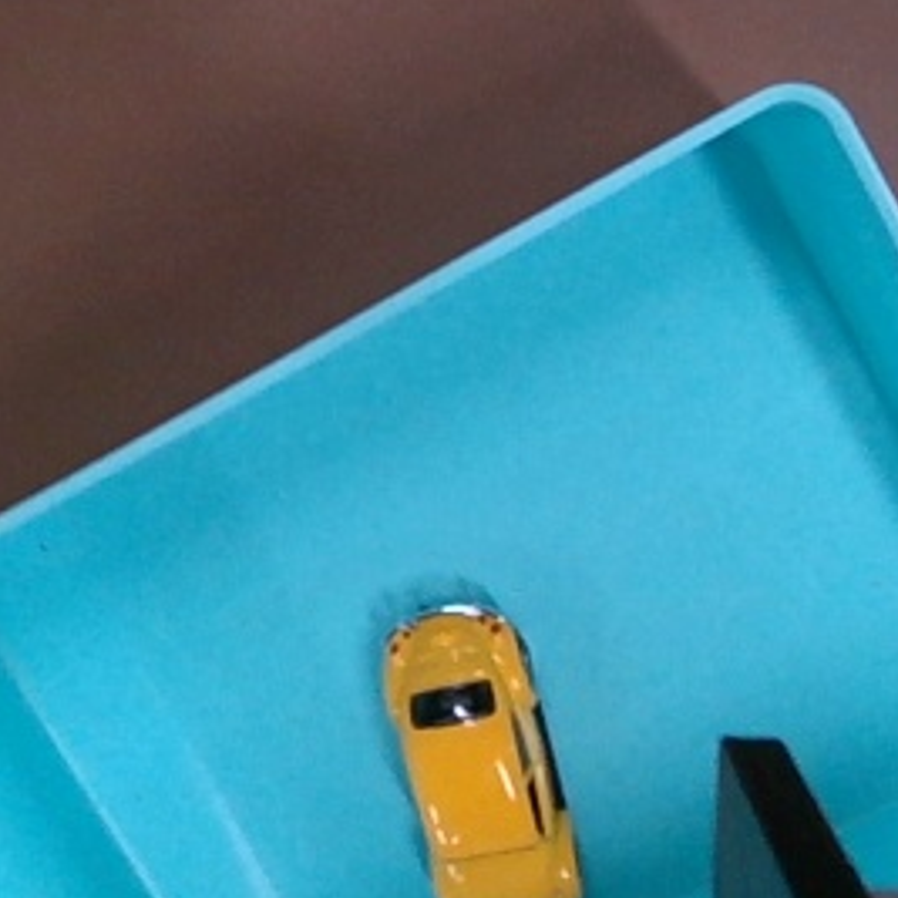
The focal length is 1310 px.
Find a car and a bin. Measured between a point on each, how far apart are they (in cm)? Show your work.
Car: pixel (479, 768), depth ≈ 39.9 cm
Bin: pixel (731, 422), depth ≈ 40.8 cm
Offset across the image ≈ 13.2 cm
Depth offset = 40.8 − 39.9 = 0.9 cm
Straight-line distance = √(offset across the image² + depth offset²) = √(13.2² + 0.9²) = 13.2 cm
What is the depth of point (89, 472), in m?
0.33
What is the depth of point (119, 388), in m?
0.42
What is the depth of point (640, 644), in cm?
42.3
